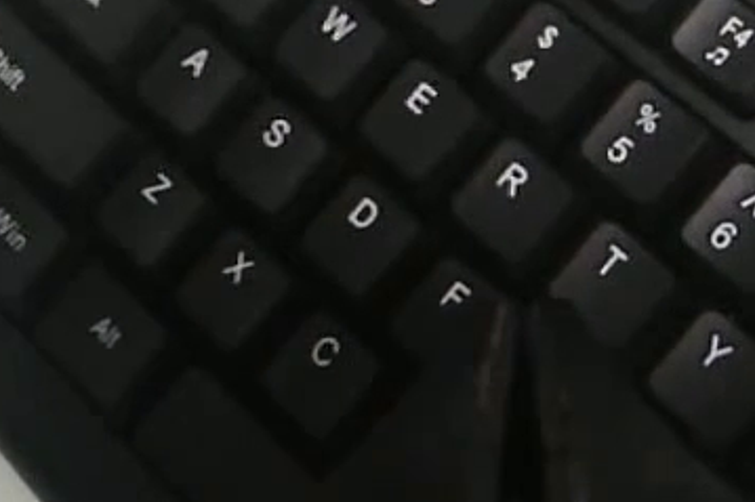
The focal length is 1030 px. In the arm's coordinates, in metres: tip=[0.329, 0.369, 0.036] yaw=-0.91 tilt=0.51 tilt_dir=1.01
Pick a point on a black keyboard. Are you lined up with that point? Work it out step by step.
Black keyboard: at (341, 24)
Going straight down, the gripper lands at: (548, 398)
Gap right in the image ≈ -0.033 m
Gap up in the image ≈ 0.056 m
Image right, in the arm's axes = (cos(yaw), sin(yaw)) = (cos(-0.91), sin(-0.91)) = (0.614, -0.790)
Image up, in the arm's axes = (-sin(yaw), cos(yaw)) = (0.790, 0.614)
Move = gap right · image right + gap up · image up = -0.033 · (0.614, -0.790) + 0.056 · (0.790, 0.614) = (0.024, 0.060) m
Target = tip + move = (0.329, 0.369) + (0.024, 0.060) = (0.353, 0.429) m
Distance to move = √(0.024² + 0.060²) = 0.065 m
Lined up (within 0.02 m)? 0.065 ≥ 0.02, so no
